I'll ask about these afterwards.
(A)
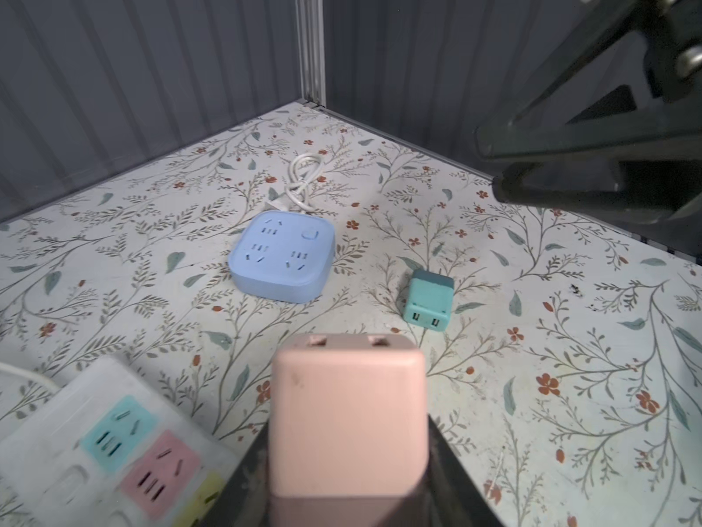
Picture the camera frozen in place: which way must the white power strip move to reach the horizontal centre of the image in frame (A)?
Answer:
Right.
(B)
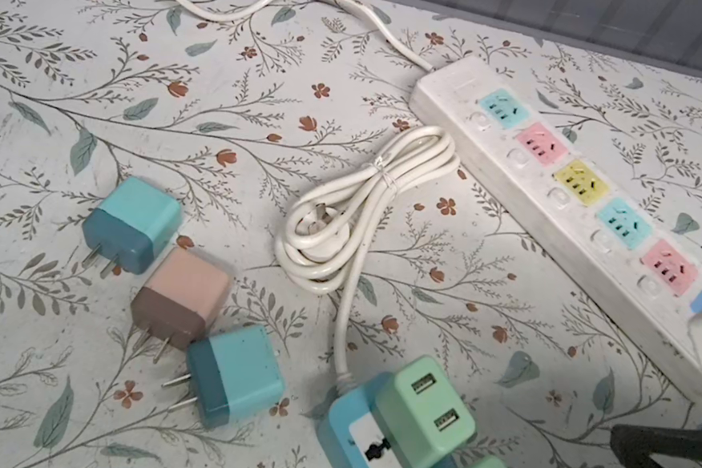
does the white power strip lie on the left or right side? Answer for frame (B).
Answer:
Right.
